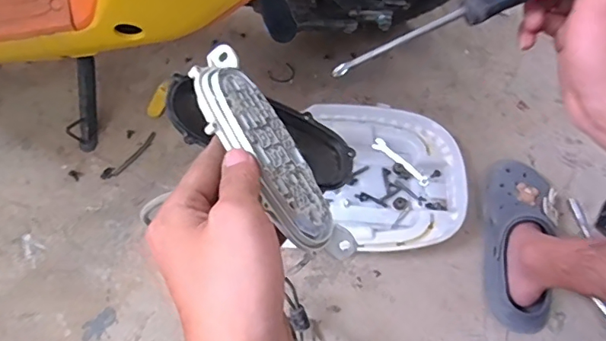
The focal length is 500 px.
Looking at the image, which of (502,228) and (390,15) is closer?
(502,228)

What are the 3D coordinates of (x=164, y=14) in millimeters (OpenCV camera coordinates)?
(-193, -218, 706)

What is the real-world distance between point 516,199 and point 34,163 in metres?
0.788

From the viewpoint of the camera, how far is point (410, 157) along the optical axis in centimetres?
86.4

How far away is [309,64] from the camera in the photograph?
3.187 ft

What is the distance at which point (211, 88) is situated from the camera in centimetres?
29.2

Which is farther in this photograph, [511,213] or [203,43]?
[203,43]

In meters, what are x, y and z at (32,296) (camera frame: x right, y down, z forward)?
(-0.399, 0.186, 0.744)

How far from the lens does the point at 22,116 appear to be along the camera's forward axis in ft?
2.938

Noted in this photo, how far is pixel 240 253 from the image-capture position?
22.0 cm

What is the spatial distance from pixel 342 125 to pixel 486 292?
355mm

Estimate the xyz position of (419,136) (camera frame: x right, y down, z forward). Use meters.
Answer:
(0.200, -0.058, 0.866)

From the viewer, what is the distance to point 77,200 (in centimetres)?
82.4

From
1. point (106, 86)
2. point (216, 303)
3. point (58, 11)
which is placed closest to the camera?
point (216, 303)

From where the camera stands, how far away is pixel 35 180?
0.840 m

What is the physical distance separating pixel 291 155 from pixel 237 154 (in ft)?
0.137

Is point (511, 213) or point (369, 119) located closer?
point (511, 213)

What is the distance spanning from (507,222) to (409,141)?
0.210 meters

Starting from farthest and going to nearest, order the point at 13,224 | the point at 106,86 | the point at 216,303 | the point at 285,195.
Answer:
the point at 106,86 → the point at 13,224 → the point at 285,195 → the point at 216,303

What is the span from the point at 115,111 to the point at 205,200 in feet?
2.400

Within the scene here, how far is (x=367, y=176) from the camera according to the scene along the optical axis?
0.848 metres

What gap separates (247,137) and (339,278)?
0.522m

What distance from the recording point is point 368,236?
771 millimetres
